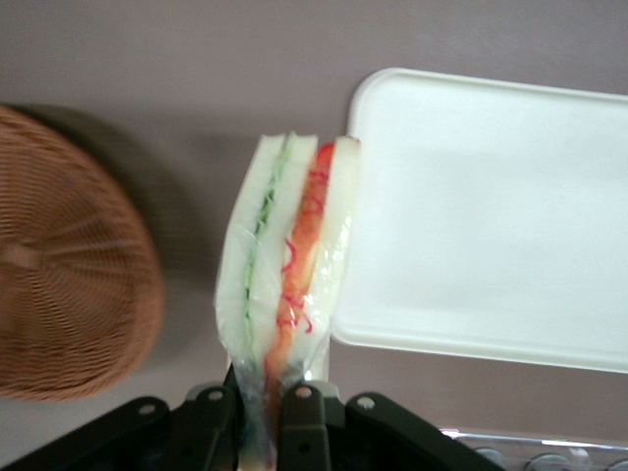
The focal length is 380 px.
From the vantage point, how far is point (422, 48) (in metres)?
0.299

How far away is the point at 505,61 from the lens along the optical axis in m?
0.300

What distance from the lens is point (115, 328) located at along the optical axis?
401mm

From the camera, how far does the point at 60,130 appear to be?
1.095ft

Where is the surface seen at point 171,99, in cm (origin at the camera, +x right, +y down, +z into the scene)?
(-12.3, -12.0, 32.1)

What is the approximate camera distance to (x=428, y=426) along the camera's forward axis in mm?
101

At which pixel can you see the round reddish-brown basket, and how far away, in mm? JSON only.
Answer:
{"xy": [69, 284], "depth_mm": 379}

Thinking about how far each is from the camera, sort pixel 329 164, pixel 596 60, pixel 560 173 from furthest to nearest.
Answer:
pixel 560 173
pixel 596 60
pixel 329 164

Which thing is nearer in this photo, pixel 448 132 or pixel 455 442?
pixel 455 442

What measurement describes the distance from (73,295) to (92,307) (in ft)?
0.072

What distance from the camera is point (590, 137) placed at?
31.9 cm

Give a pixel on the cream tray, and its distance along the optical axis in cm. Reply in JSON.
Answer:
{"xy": [491, 216], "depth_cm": 34.8}

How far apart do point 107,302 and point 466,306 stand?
36.7 cm

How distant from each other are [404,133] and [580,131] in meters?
0.147

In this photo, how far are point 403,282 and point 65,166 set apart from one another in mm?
308

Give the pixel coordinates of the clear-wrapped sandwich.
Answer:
(284,274)

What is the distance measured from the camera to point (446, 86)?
0.308 metres

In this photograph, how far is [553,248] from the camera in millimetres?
359

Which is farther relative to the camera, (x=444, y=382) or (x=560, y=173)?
(x=444, y=382)

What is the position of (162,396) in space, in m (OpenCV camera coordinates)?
(-0.184, 0.187, 0.452)
